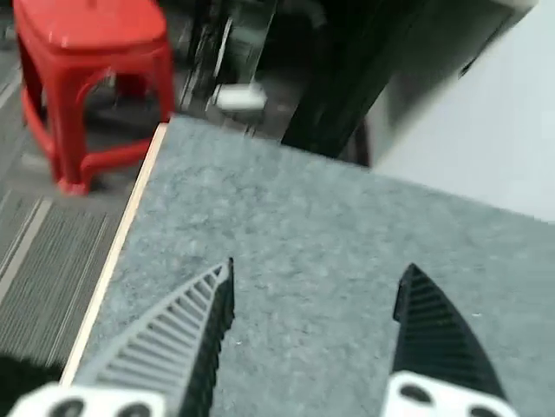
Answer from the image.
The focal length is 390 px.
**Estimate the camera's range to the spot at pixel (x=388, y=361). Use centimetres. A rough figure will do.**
About 25 cm

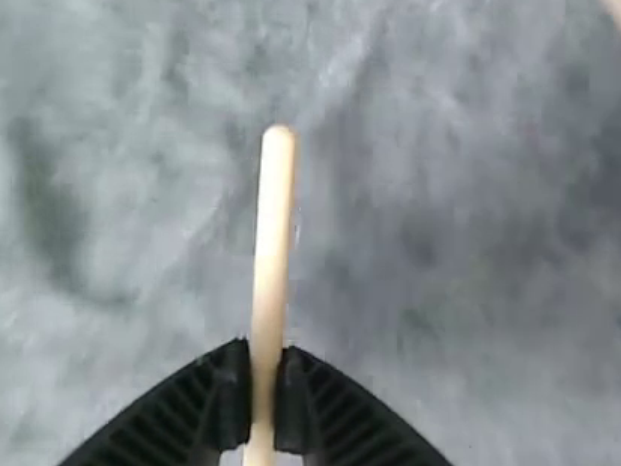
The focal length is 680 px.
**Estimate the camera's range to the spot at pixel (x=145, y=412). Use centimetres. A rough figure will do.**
About 10 cm

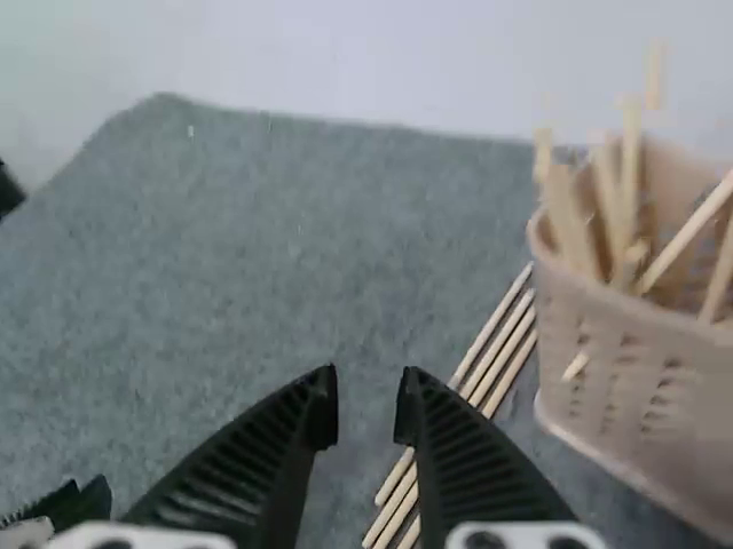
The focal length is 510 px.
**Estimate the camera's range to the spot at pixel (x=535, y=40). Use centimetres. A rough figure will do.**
About 41 cm

